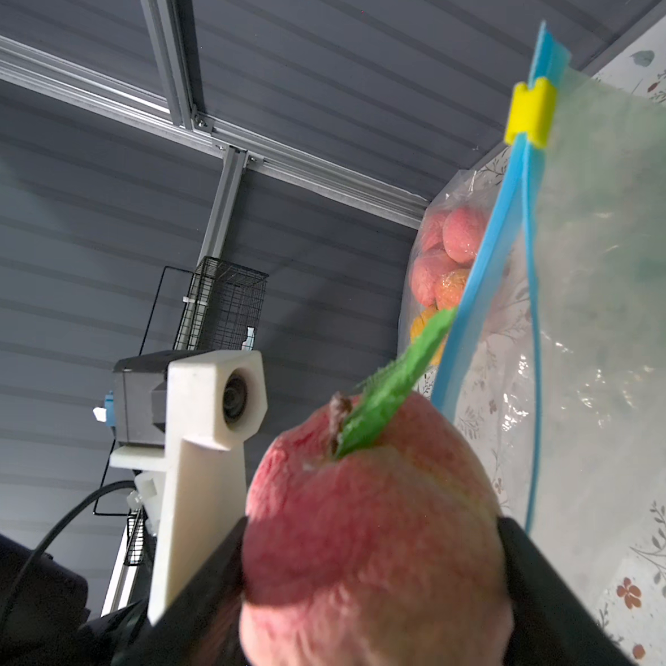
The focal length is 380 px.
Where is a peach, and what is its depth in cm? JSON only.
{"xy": [377, 577], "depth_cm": 6.6}
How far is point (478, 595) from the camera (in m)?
0.07
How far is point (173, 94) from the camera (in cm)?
57.7
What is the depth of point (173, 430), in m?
0.12
